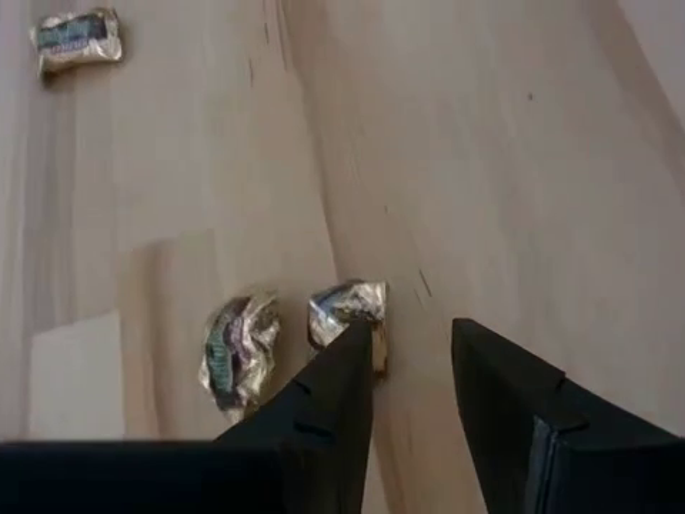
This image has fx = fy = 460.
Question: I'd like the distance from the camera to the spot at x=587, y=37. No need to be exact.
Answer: Close to 0.19 meters.

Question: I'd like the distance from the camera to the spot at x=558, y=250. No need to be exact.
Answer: Close to 0.16 meters.

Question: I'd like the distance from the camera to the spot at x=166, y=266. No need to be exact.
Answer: Close to 0.20 meters.

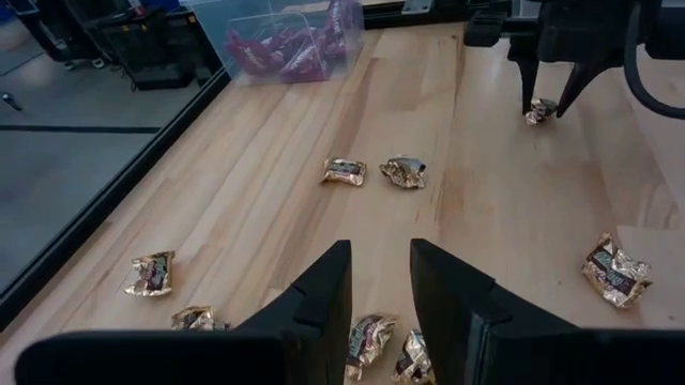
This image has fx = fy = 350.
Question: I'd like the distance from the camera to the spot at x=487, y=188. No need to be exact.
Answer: Close to 0.33 meters.

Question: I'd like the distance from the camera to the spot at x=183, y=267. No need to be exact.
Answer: Close to 0.34 meters.

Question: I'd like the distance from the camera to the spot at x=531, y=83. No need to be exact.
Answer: Close to 0.35 meters.

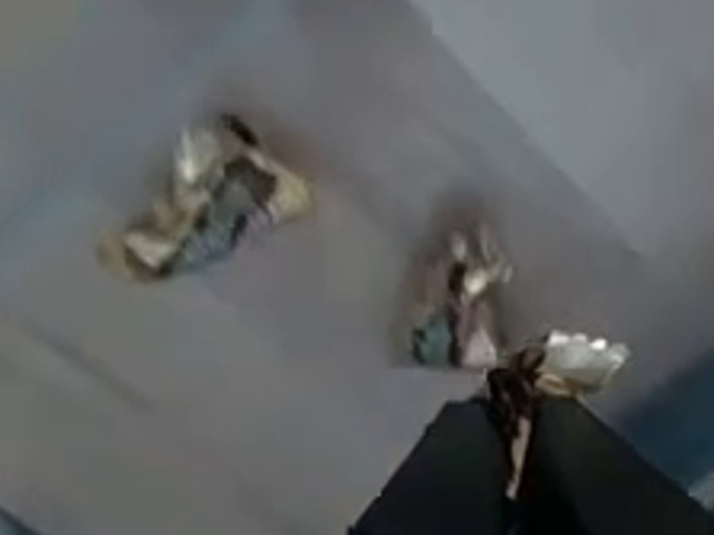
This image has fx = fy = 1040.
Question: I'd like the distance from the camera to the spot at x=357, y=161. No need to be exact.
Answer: Close to 0.26 meters.

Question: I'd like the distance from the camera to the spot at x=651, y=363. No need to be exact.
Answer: Close to 0.29 meters.

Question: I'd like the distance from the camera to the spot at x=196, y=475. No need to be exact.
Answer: Close to 0.31 meters.

